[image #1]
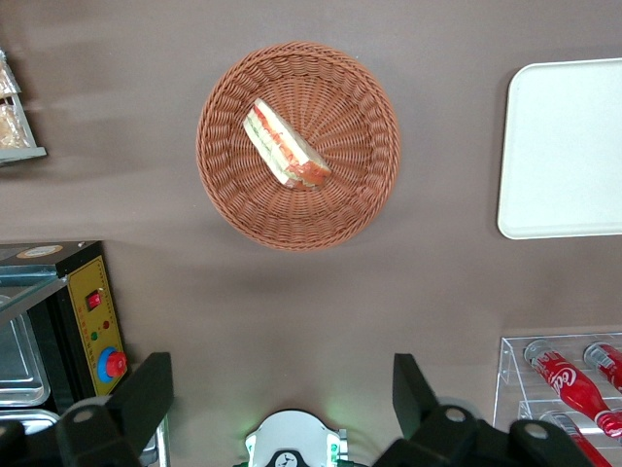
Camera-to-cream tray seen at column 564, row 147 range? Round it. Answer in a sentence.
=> It's about 58 cm away.
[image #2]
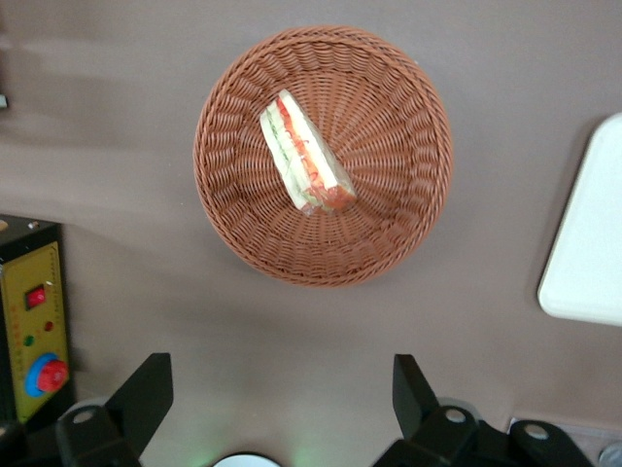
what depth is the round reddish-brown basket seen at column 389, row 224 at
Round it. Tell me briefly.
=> Close to 48 cm.
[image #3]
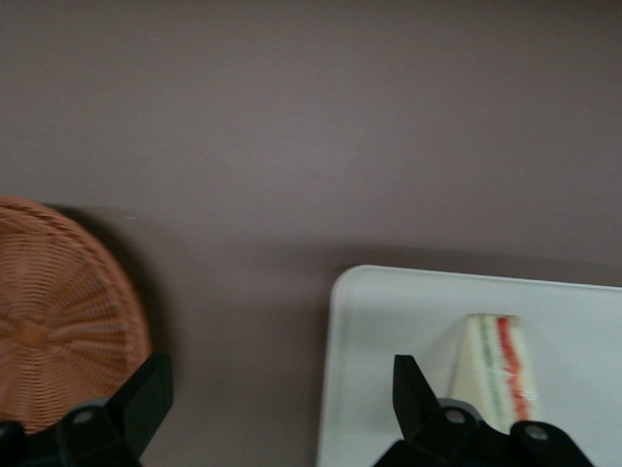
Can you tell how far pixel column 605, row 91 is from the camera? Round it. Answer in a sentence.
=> It's roughly 35 cm from the lens.
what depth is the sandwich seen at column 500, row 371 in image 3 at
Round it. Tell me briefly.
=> About 34 cm from the camera.
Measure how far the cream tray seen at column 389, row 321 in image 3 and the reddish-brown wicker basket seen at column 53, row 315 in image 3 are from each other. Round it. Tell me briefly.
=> ~35 cm
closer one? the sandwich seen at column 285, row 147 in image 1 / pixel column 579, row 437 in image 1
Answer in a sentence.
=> It's the sandwich seen at column 285, row 147 in image 1.
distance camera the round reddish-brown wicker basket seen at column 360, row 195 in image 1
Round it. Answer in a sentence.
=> It's 59 cm away.
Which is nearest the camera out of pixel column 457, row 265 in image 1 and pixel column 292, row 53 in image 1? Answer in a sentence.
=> The nearer one is pixel column 292, row 53 in image 1.
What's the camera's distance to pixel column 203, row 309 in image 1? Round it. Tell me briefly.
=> Roughly 68 cm.
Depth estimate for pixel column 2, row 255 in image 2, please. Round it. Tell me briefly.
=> Approximately 43 cm.
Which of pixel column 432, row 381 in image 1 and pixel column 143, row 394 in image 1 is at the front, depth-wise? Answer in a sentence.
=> Pretty sure it's pixel column 143, row 394 in image 1.
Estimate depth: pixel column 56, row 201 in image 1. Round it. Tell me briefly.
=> Close to 63 cm.
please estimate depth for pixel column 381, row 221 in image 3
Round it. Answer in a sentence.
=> The camera is 38 cm from pixel column 381, row 221 in image 3.
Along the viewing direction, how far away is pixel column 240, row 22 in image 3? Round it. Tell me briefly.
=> Somewhere near 37 cm.
